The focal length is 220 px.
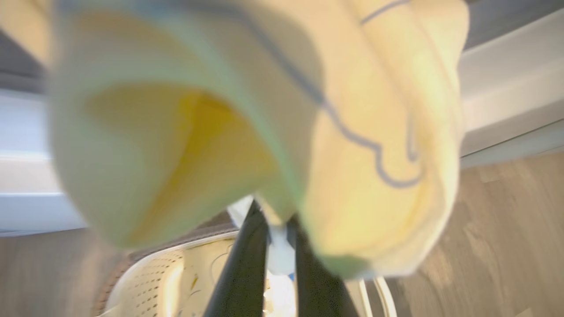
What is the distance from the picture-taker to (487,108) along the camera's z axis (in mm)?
131

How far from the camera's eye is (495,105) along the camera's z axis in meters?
0.129

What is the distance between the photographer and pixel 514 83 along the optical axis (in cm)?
11.9

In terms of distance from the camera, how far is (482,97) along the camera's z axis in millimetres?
129

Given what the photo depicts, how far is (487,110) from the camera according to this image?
0.132 meters
